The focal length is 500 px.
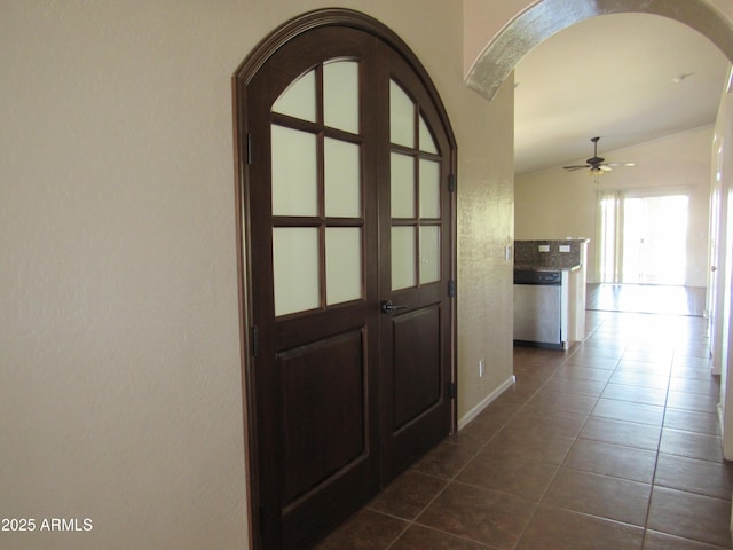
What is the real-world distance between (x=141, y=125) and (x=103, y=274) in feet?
1.34

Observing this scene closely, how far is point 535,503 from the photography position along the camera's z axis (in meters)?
2.36

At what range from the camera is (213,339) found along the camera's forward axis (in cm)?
157

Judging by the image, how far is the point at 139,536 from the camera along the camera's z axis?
4.47 ft

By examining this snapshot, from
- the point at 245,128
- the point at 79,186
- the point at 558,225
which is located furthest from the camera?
the point at 558,225

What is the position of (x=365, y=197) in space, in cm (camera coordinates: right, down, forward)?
(0, -35, 225)

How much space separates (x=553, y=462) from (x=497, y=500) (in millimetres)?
561

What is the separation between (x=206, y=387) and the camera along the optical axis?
1554 mm

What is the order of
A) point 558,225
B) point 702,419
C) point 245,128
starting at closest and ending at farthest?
point 245,128, point 702,419, point 558,225

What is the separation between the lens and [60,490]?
3.89ft

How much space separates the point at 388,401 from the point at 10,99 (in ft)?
6.44

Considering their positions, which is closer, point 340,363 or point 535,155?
point 340,363

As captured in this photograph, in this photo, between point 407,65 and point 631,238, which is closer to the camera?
point 407,65

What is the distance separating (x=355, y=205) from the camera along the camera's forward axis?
222 centimetres

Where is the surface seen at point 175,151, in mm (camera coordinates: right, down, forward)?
(-542, -350, 1417)

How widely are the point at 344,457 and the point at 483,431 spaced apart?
1344 millimetres

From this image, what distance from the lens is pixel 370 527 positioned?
218 centimetres

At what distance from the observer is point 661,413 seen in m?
3.46

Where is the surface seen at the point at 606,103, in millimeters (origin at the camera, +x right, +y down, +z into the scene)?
(3357, -2396, 6977)

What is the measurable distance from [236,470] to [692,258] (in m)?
11.8

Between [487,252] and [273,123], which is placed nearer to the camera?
[273,123]

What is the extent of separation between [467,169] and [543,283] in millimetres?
2485

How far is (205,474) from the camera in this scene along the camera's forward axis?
61.5 inches
